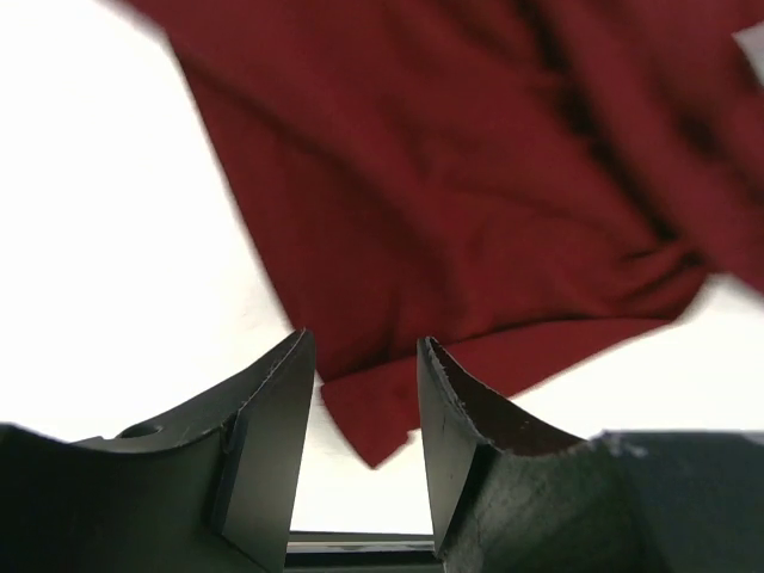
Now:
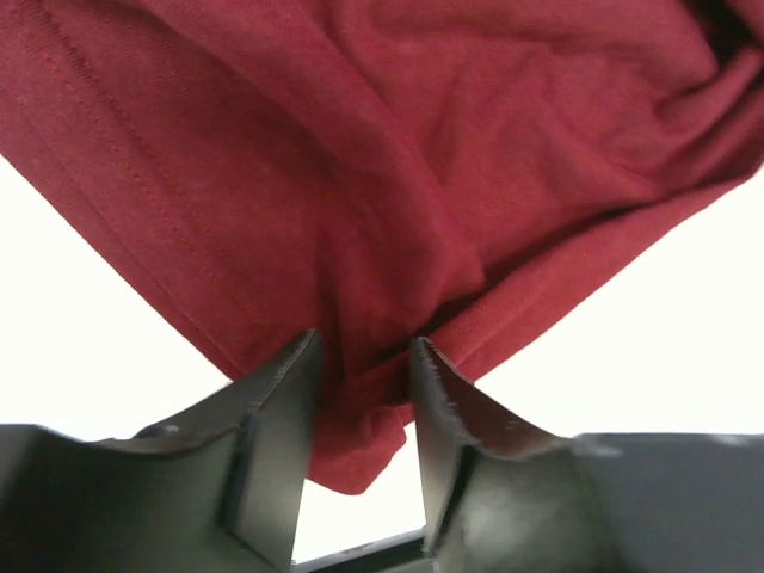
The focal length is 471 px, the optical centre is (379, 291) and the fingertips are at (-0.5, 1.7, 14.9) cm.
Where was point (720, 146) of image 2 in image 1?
[658, 297]
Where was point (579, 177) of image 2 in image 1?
[559, 290]
